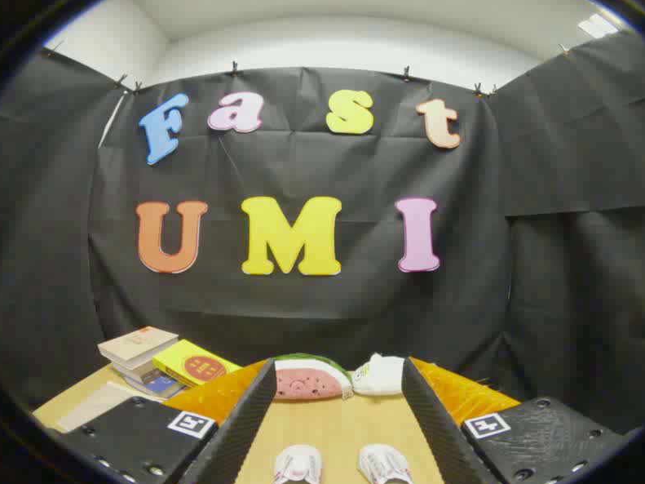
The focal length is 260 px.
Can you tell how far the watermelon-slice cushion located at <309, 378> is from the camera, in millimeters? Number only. 596
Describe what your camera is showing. A gripper's fingers reach over a wooden table holding shoes, books and soft items, with a black cloth backdrop behind it decorated with colourful letters.
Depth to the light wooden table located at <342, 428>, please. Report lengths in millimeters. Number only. 461
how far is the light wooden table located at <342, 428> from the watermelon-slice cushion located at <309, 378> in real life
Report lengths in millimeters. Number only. 180
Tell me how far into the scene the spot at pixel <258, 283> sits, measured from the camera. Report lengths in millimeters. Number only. 896
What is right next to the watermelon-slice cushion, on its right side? A white, soft-looking item is to the right of it.
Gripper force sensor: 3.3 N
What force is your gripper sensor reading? 3.3 N
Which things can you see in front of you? I can see colourful letters on a black cloth, some books, a watermelon-slice cushion, a white plush-like item and a pair of white shoes on a table.
